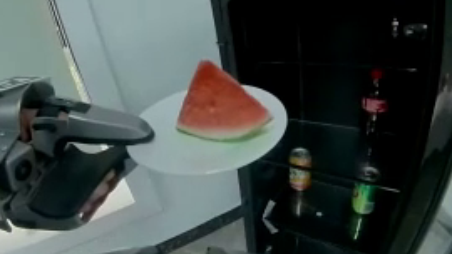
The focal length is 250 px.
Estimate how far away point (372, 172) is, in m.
0.544
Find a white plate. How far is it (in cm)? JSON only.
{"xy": [174, 151], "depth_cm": 21.0}
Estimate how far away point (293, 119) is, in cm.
69.3
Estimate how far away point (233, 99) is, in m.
0.195
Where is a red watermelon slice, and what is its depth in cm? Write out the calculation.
Position in the image: (218, 109)
Opposite edges: (188, 93), (266, 123)
Apparent span = sqrt((266 - 188)^2 + (123 - 93)^2) = 84 px
Real span ≈ 6.8 cm
Depth = focal length * real span / apparent span = 250 * 6.8 / 84 = 20.2 cm
